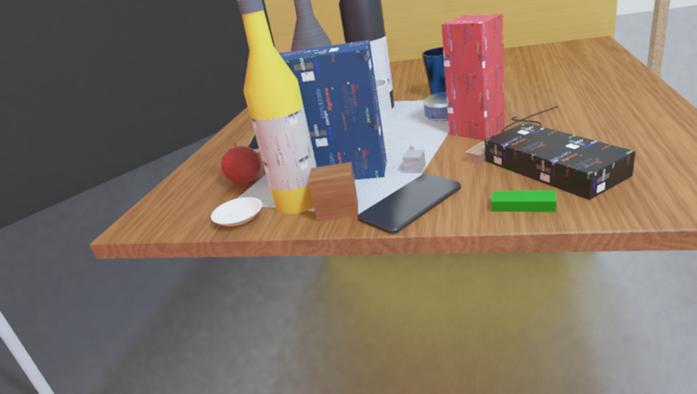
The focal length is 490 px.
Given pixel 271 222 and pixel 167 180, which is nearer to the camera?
pixel 271 222

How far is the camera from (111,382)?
1.484m

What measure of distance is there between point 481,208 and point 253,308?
1203 mm

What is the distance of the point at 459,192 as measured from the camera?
0.703 meters

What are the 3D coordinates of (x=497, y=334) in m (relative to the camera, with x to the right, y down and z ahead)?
(0.428, 0.395, 1.394)

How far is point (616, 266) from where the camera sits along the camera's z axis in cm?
156.2

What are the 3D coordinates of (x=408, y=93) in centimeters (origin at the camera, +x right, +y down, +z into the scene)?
(14.2, -24.6, 115.9)

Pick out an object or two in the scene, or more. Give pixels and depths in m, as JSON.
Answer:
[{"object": "cube", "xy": [414, 161], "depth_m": 0.771}, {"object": "box", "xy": [560, 159], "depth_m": 0.657}, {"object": "block", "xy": [334, 191], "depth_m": 0.674}, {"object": "phone", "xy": [408, 203], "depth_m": 0.684}]

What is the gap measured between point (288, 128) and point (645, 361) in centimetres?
113.1

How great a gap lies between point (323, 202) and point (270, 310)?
1.069 meters

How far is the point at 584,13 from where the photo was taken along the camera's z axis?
1.303 meters

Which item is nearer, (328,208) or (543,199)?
(543,199)

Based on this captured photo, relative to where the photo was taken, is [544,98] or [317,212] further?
[544,98]

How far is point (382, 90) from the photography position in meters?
0.967

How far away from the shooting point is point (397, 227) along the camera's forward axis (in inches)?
24.92

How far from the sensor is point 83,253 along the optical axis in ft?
7.342

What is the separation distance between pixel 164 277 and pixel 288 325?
663mm

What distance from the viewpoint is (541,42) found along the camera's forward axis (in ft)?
4.463
